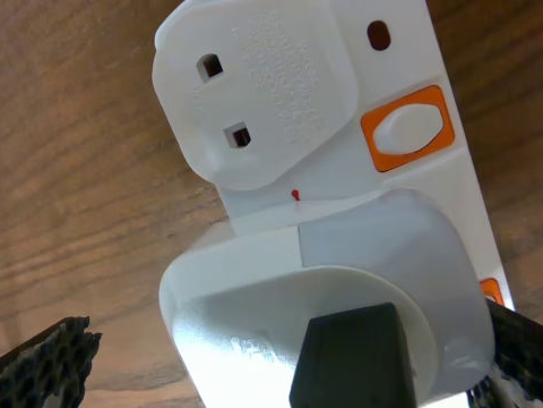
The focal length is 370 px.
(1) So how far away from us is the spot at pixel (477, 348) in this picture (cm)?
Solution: It's roughly 7.0 centimeters from the lens.
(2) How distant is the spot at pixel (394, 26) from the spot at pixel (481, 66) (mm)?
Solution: Looks like 35 millimeters.
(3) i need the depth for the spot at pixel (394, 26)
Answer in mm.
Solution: About 85 millimeters from the camera.
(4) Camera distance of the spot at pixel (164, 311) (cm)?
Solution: Estimated at 8.4 centimeters.
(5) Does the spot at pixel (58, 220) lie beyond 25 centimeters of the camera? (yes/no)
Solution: no
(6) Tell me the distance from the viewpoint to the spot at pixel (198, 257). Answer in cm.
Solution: I'd estimate 8.0 centimeters.
